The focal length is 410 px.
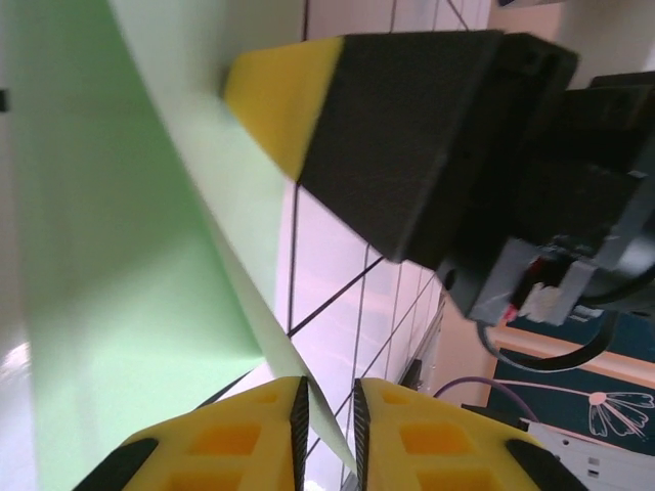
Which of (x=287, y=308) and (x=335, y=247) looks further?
(x=335, y=247)

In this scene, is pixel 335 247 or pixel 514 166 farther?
pixel 335 247

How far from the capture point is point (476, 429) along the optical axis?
0.221 ft

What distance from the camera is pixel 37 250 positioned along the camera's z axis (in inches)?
3.24

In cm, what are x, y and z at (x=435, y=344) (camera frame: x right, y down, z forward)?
(19.7, 17.3, 72.7)

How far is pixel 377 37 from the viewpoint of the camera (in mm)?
89

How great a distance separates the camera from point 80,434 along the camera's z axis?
0.10 m

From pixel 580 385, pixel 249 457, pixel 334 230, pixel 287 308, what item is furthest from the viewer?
pixel 580 385

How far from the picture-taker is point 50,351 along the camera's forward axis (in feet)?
0.29

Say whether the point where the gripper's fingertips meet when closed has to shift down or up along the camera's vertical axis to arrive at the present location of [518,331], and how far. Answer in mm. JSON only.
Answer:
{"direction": "down", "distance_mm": 114}

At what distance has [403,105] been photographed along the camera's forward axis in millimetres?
93

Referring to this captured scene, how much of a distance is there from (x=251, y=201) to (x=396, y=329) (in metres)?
0.30

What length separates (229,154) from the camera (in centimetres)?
13.0

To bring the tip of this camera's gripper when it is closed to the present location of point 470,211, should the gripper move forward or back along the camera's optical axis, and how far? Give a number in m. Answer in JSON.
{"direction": "forward", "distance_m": 0.018}

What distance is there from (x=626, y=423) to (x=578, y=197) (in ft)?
2.48

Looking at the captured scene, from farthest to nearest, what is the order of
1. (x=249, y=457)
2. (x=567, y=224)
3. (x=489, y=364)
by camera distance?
(x=489, y=364), (x=567, y=224), (x=249, y=457)

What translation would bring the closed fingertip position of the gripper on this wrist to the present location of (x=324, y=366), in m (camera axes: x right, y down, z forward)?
(-0.002, 0.039, 0.155)

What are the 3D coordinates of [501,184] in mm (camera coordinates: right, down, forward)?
(46, -16, 105)

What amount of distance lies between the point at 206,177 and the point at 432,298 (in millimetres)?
519

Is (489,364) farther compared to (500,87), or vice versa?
(489,364)

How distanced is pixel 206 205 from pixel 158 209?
1.9cm

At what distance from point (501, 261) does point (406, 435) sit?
0.05 m

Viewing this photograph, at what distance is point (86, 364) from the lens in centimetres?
9.8

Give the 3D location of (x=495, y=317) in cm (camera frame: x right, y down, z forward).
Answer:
(4.3, 1.8, 10.1)

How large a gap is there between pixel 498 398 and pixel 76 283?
800 mm

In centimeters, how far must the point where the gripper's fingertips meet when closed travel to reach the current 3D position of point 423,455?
3.6

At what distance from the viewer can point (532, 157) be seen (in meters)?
0.10
